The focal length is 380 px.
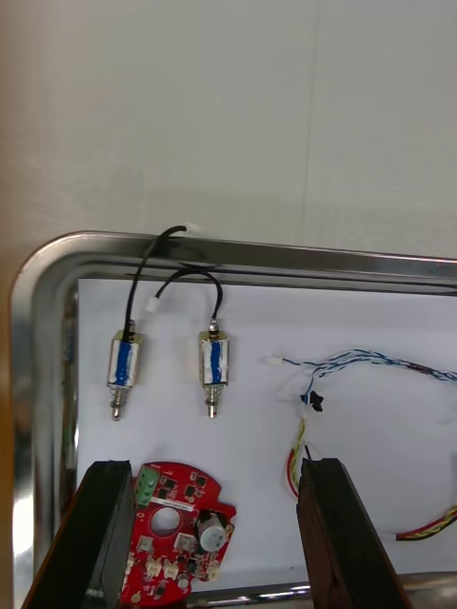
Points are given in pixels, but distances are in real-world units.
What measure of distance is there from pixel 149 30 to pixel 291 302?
17.1 centimetres

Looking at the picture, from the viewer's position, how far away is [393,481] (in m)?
0.27

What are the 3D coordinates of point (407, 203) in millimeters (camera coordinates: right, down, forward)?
(120, -59, 238)

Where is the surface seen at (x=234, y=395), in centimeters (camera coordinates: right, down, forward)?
(1.0, 6.3, 23.5)

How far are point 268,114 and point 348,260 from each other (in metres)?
0.10

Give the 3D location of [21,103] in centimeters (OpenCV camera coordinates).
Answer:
(-10.3, -10.0, 19.3)

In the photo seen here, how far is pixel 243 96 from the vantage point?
212mm

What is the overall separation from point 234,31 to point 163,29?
39 millimetres

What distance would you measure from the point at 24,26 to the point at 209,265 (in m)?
0.15

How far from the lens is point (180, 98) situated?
8.11 inches

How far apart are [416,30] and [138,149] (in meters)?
0.18

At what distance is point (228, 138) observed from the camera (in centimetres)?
21.4

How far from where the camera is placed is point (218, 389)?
0.23 m

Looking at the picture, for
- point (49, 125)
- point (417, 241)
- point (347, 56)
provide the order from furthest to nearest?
point (417, 241) > point (347, 56) > point (49, 125)

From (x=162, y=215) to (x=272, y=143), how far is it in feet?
0.25

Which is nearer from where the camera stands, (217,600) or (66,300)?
(66,300)

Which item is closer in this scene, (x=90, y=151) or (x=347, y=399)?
(x=90, y=151)

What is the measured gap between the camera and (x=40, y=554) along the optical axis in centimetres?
20.3

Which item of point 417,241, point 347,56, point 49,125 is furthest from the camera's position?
point 417,241

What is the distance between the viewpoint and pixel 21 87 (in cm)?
19.2

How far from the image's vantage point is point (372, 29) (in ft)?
0.72

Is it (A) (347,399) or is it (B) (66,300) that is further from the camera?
(A) (347,399)

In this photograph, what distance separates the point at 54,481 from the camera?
21.0 centimetres
